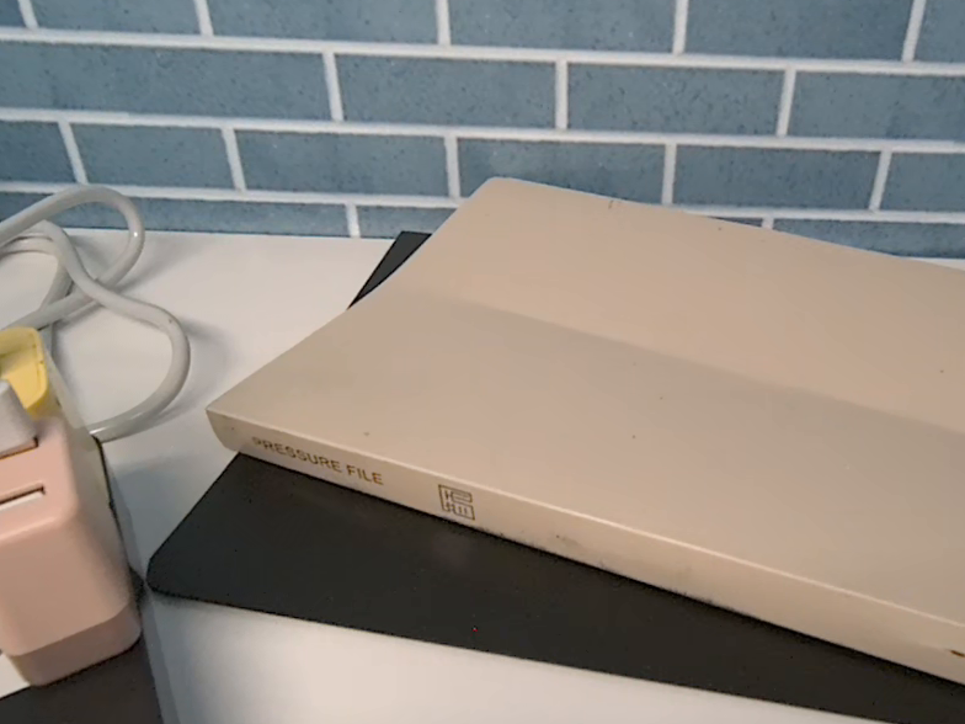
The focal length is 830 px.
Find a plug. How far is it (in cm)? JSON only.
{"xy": [35, 533], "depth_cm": 18.2}
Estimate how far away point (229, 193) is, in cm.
50.2
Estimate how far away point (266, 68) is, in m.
0.466
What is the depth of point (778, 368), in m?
0.331
